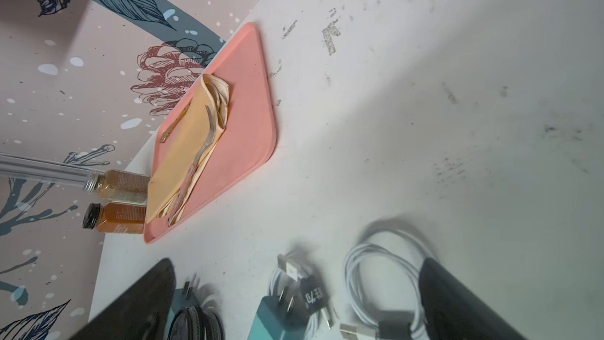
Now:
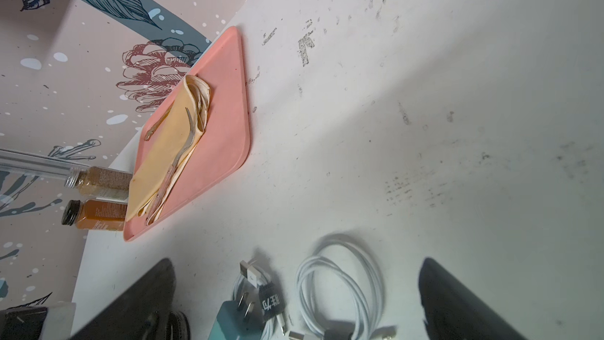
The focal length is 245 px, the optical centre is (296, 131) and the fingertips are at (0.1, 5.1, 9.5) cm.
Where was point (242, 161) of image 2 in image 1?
[268, 155]
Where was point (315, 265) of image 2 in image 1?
[365, 253]
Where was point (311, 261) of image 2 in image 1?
[359, 250]
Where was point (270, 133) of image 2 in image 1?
[297, 124]
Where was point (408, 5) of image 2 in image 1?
out of view
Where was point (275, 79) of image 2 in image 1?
[299, 71]
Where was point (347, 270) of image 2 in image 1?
[403, 255]
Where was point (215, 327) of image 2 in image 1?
[257, 323]
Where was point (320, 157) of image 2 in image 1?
[356, 144]
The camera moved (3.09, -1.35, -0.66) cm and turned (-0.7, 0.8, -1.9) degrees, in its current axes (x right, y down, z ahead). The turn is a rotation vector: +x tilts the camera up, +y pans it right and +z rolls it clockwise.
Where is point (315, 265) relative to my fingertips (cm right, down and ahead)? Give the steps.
Match in image 1: (365, 253)
Lens distortion: small
Without the rotation = (365, 253) rotated by (0.7, -0.8, 1.9) degrees = (357, 251)
Shift in x = 357 − 315 = 42 px
Pixels from centre = 357 − 296 = 61 px
Depth = (focal length × move right − pixels from centre × move ahead) / shift = (245 × 3.09 − 61 × (-0.66)) / 42 = (757.05 − (-40.26)) / 42 = 797.31 / 42 = 19.0 cm
Right of the camera ≈ 1.5 cm
Down from the camera ≈ 9.7 cm
Offset = (right, down, depth) − fingertips = (1.5, 9.7, 19.0) − (0.1, 5.1, 9.5) = (1.4, 4.6, 9.5) cm
Between the fingers? no
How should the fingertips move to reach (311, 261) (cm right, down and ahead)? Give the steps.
Match in image 1: (359, 250)
Lens distortion: small
Without the rotation = (359, 250) rotated by (0.7, -0.8, 1.9) degrees = (351, 248)
Shift in x = 351 − 311 = 40 px
Pixels from centre = 351 − 296 = 55 px
Depth = (focal length × move right − pixels from centre × move ahead) / shift = (245 × 3.09 − 55 × (-0.66)) / 40 = (757.05 − (-36.3)) / 40 = 793.35 / 40 = 19.8 cm
Right of the camera ≈ 1.2 cm
Down from the camera ≈ 9.8 cm
Offset = (right, down, depth) − fingertips = (1.2, 9.8, 19.8) − (0.1, 5.1, 9.5) = (1.1, 4.7, 10.3) cm
Between the fingers? no
